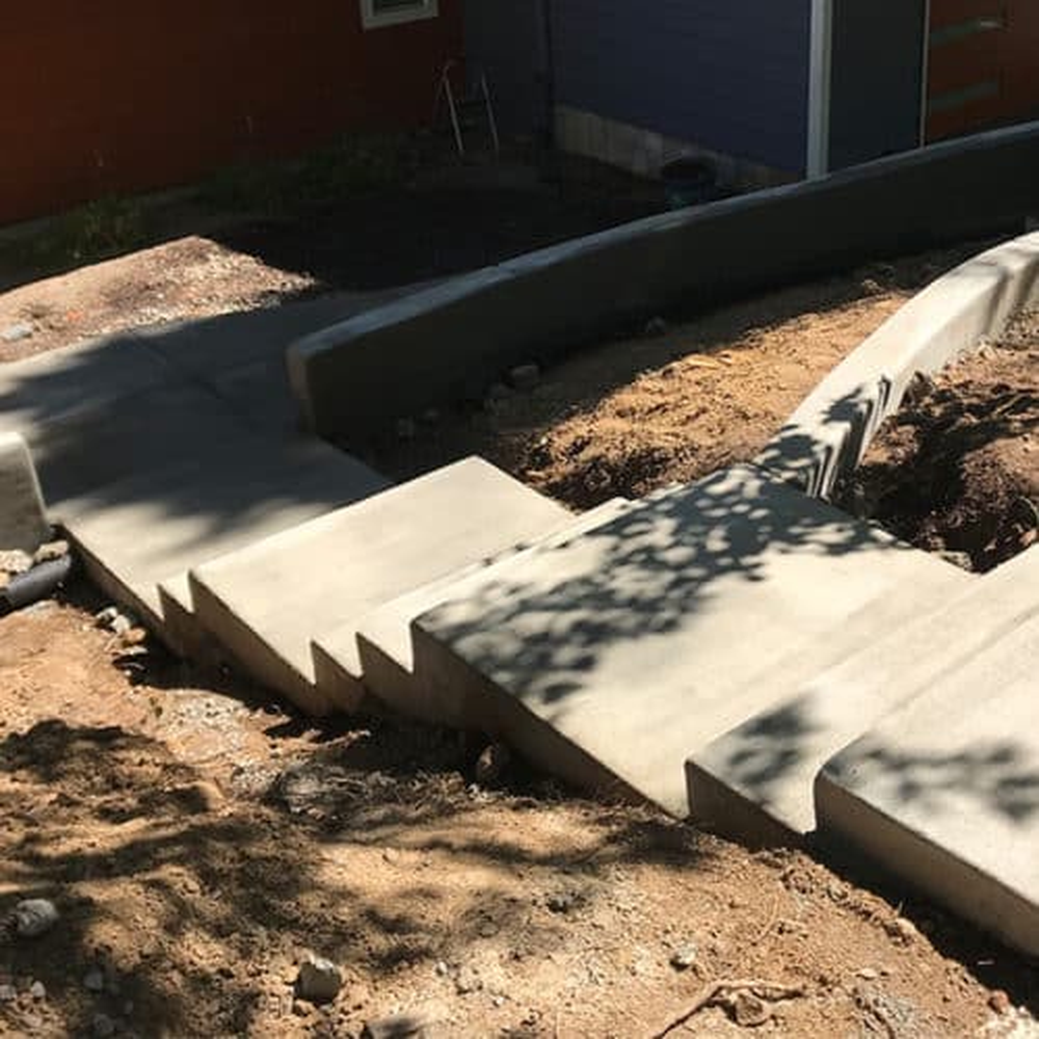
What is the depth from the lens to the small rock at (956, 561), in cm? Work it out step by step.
Opposite edges: (938, 552), (974, 570)
Actual span parallel to the image plane ~ 16.4 cm
Span in the image = sqrt((974 - 938)**2 + (570 - 552)**2) = 40 px
Focal length ~ 1530 px
Depth = focal length * actual span / span in the image = 1530 * 16.4 / 40 = 627.3 cm
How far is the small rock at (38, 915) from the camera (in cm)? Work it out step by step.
Opposite edges: (11, 918), (59, 918)
Actual span parallel to the image plane ~ 11.8 cm
Span in the image = 59 - 11 = 48 px
Depth = focal length * actual span / span in the image = 1530 * 11.8 / 48 = 376.1 cm
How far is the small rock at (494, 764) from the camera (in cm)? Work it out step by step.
Opposite edges: (492, 744), (492, 784)
Actual span parallel to the image plane ~ 13.0 cm
Span in the image = 784 - 744 = 40 px
Depth = focal length * actual span / span in the image = 1530 * 13.0 / 40 = 497.2 cm
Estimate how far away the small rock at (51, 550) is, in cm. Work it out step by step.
Opposite edges: (33, 556), (69, 546)
Actual span parallel to the image plane ~ 18.9 cm
Span in the image = sqrt((69 - 33)**2 + (556 - 546)**2) = 37 px
Depth = focal length * actual span / span in the image = 1530 * 18.9 / 37 = 781.5 cm
